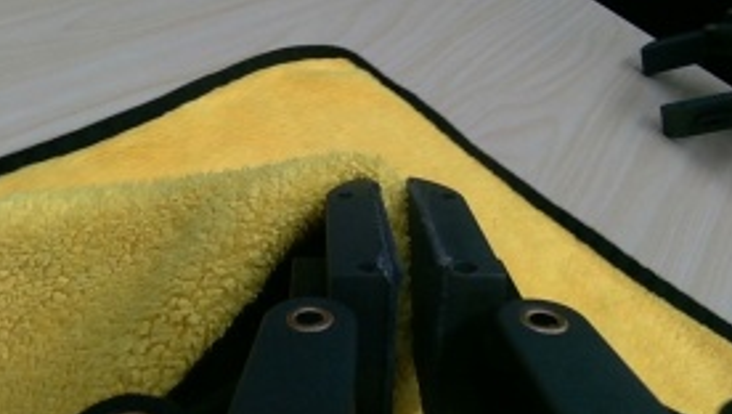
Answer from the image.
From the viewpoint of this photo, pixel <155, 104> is 9.6 inches away.
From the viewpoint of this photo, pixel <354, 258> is 3.3 inches away.
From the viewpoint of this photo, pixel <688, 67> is 18.5 inches away.
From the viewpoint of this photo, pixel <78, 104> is 9.0 inches away.
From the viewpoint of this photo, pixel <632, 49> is 18.1 inches away.
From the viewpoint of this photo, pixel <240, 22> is 12.1 inches away.
